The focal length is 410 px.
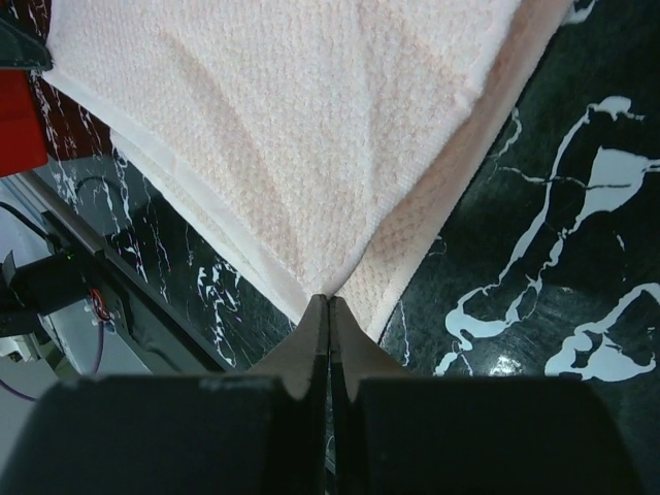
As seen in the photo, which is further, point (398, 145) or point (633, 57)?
point (398, 145)

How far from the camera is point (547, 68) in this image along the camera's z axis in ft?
0.365

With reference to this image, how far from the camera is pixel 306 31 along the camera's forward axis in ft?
0.479

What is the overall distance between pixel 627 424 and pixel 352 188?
12.5cm

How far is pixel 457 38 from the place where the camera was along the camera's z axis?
0.118 metres

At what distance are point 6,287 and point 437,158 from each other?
0.472m

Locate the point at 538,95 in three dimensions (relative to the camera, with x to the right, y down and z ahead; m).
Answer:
(0.059, -0.045, 0.115)

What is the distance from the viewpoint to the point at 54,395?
0.110 ft

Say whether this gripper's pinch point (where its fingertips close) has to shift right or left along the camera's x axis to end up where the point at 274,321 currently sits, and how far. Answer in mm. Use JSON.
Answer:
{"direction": "left", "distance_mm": 36}

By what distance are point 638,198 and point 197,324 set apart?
1.050 ft

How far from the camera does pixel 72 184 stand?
1.369 ft

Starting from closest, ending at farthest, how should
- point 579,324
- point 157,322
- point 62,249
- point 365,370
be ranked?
point 365,370
point 579,324
point 157,322
point 62,249

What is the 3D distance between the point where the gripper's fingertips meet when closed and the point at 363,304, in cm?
4.0

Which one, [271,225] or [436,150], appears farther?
[271,225]

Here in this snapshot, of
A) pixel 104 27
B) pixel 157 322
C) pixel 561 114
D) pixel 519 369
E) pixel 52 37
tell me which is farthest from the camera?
pixel 157 322

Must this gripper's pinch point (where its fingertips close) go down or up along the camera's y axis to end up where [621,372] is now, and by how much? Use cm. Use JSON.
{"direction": "down", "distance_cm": 2.0}

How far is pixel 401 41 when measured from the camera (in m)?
0.127

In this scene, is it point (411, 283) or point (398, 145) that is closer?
point (398, 145)

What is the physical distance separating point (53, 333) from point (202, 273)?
883mm

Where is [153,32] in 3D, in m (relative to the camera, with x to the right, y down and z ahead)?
(-0.089, -0.108, 0.197)

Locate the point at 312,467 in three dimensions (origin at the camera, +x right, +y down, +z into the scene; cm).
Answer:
(-0.3, 3.5, 6.5)

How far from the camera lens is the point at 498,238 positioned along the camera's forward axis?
14.0 cm

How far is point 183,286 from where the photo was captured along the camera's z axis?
0.334 m

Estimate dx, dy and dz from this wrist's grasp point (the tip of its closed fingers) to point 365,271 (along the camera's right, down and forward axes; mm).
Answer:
(15, -11, 27)

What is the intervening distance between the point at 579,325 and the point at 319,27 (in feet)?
0.447

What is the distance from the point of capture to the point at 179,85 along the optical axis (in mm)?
195
